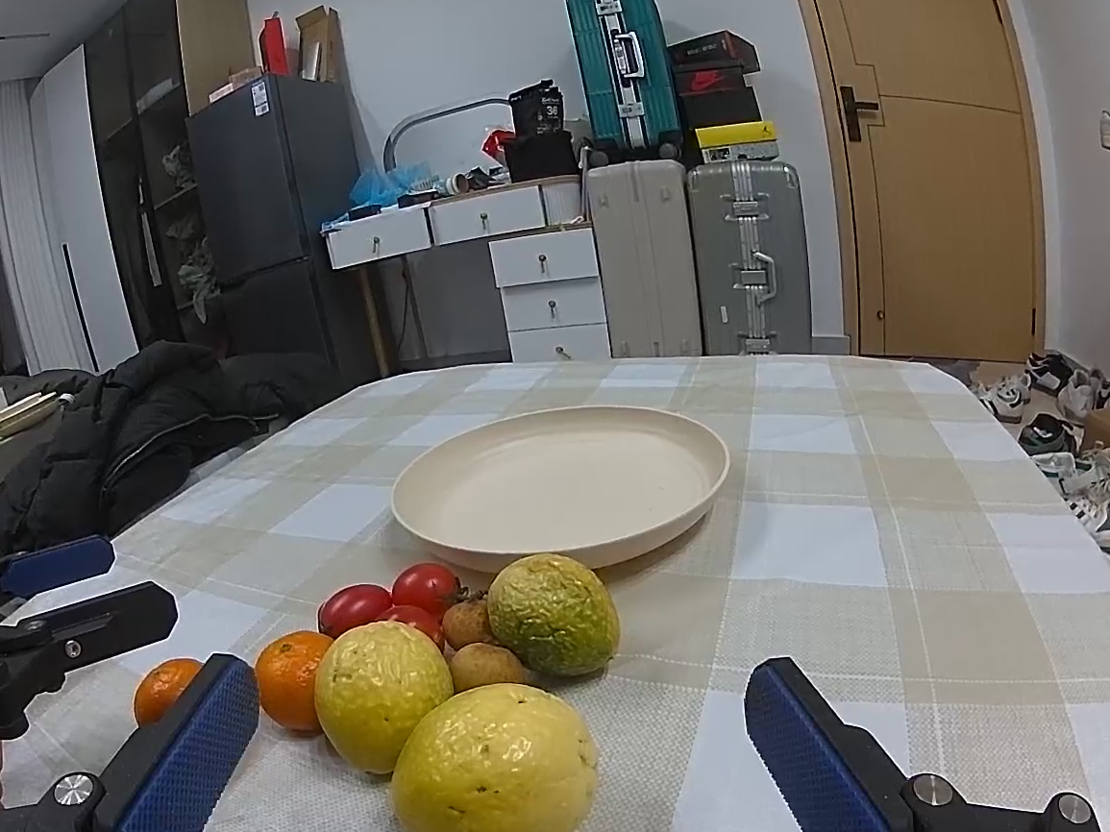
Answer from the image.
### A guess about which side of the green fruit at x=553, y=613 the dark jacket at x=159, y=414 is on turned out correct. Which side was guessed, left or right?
left

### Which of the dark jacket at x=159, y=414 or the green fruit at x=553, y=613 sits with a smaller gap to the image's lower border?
the green fruit

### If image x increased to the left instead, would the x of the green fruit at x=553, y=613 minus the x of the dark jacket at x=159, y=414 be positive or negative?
negative

